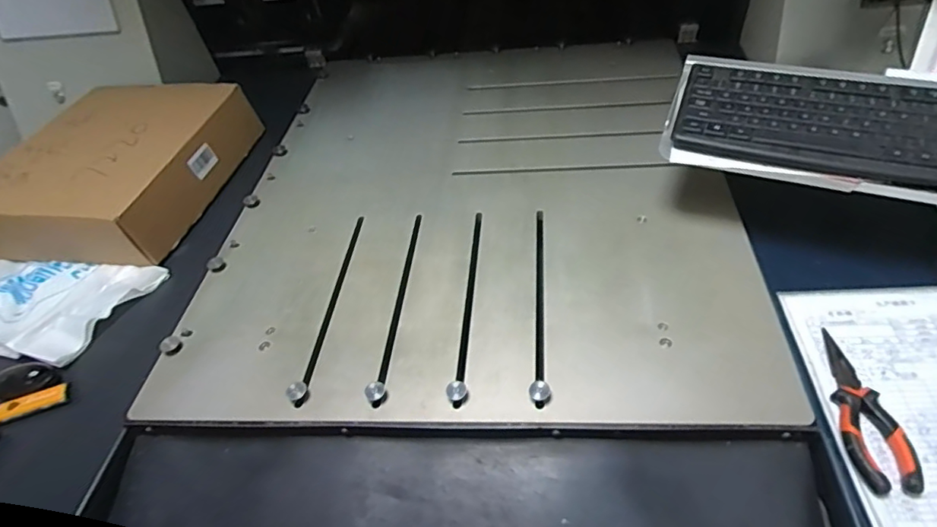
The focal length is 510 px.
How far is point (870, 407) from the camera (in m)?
0.442
